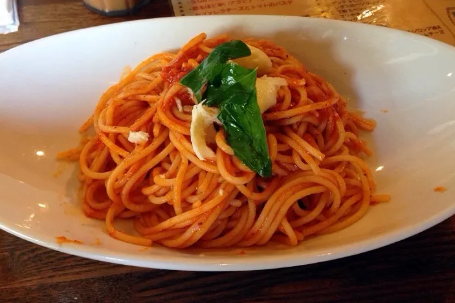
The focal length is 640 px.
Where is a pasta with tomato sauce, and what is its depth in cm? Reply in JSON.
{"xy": [223, 150], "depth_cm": 30.4}
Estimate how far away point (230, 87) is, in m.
0.299
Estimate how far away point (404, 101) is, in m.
0.358
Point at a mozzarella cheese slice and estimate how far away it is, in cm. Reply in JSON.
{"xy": [203, 130], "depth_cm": 30.7}
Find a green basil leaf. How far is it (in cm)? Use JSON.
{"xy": [246, 134], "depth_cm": 29.5}
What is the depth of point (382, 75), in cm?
36.6
